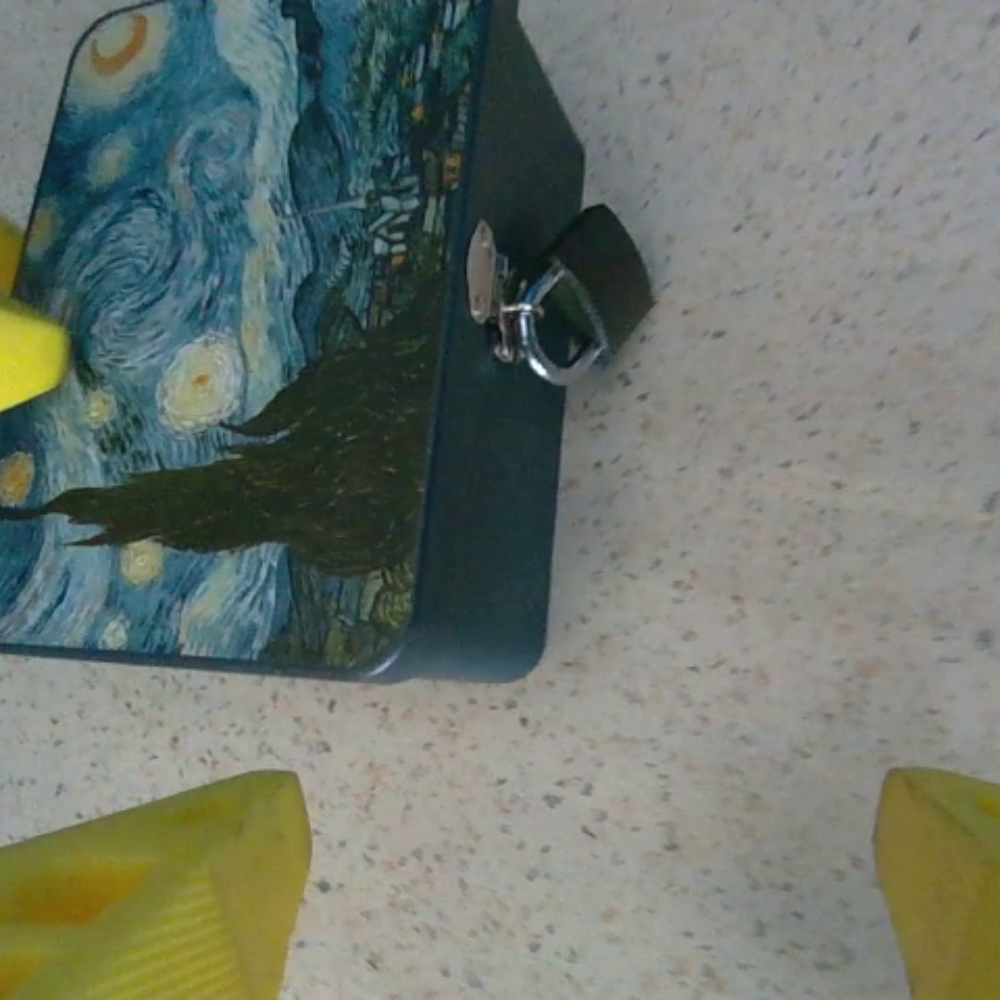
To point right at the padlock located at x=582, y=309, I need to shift 0.0 in left and 1.1 in up.
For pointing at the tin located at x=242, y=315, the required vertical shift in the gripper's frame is up.
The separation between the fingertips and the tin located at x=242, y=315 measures 5.4 in.
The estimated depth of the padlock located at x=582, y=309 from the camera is 7.8 in.
